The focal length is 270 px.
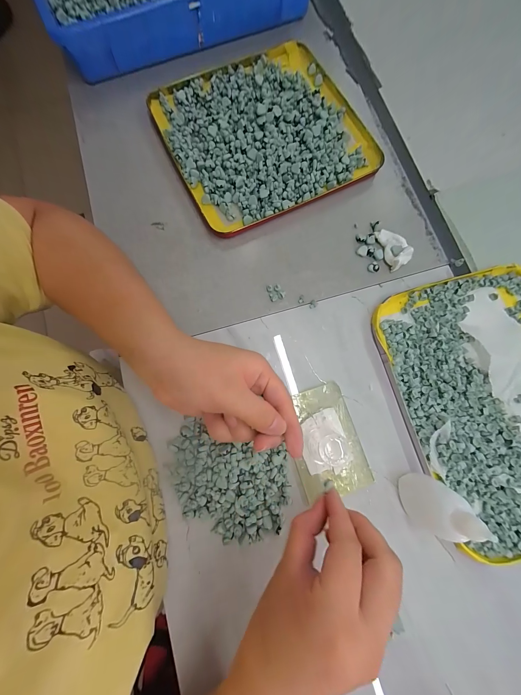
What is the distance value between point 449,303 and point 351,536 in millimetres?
266

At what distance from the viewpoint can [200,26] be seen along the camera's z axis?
359 mm

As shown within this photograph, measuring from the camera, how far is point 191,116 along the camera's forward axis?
1.160 feet

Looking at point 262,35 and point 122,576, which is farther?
point 262,35

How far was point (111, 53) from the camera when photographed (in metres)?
0.353

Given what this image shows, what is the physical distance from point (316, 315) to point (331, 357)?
0.051 meters

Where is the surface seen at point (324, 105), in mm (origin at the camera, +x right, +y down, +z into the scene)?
(85, -320, 352)

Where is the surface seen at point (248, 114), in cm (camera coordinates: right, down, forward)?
(-1.6, -30.3, 34.7)

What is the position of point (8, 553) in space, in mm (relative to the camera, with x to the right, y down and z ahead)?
(-145, 118, 153)

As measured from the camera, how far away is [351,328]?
30.0 centimetres

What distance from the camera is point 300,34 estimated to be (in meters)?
0.407

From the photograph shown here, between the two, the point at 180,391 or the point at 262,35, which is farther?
the point at 262,35

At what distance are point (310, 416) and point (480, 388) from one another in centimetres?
17.9

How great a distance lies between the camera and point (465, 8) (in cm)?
37.2

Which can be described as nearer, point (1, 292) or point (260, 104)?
point (1, 292)

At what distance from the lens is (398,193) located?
0.339m

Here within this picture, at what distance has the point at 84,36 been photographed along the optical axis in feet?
1.096

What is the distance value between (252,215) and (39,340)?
0.257 m

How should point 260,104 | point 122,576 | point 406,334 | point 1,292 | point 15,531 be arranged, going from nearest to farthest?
1. point 15,531
2. point 122,576
3. point 1,292
4. point 406,334
5. point 260,104

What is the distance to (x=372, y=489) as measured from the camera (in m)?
0.263

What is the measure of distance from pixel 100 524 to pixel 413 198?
1.557 feet

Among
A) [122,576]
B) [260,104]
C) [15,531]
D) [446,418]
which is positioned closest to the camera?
[15,531]

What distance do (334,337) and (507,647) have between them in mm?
319
